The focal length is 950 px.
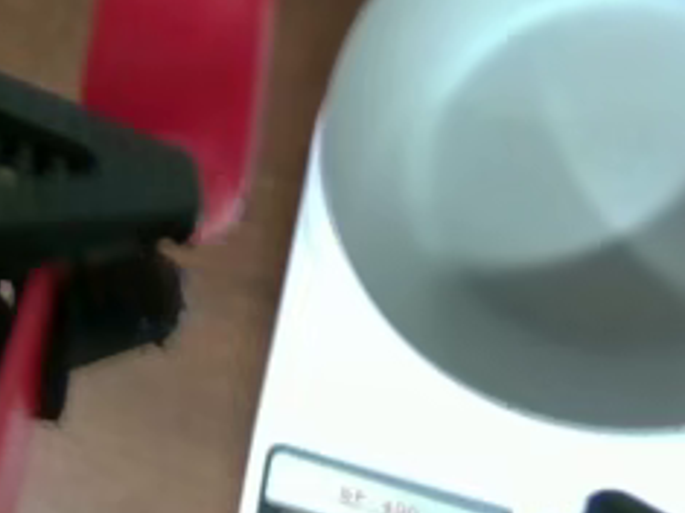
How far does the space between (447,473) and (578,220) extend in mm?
77

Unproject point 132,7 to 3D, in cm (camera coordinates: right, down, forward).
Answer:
(-3.1, -3.8, 13.8)

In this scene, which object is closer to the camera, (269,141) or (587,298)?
(587,298)

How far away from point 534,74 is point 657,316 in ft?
0.216

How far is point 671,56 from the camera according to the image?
24.9cm

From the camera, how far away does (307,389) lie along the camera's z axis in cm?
28.3

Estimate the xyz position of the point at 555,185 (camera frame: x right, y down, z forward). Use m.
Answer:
(0.051, -0.018, 0.254)

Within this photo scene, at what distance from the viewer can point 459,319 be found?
24.4 cm

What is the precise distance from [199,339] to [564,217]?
0.409 ft

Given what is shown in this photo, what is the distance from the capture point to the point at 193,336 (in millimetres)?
316

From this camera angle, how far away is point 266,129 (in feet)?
1.040

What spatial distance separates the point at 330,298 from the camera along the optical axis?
282 millimetres

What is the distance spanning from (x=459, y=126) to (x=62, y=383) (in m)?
0.157

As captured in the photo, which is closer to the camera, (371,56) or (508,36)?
(371,56)

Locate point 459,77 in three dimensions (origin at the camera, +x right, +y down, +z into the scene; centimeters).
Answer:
(2.9, -4.7, 25.9)

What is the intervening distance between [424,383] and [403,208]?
2.04 inches

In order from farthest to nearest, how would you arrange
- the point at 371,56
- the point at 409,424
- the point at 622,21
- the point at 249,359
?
the point at 249,359 > the point at 409,424 > the point at 622,21 > the point at 371,56

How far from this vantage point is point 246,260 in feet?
1.032

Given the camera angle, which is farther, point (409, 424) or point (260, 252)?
point (260, 252)

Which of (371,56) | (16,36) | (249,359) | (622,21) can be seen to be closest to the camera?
(371,56)

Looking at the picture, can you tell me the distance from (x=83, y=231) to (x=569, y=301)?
6.34 inches

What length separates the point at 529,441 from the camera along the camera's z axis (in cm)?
26.8

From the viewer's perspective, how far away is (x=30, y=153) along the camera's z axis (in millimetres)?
124
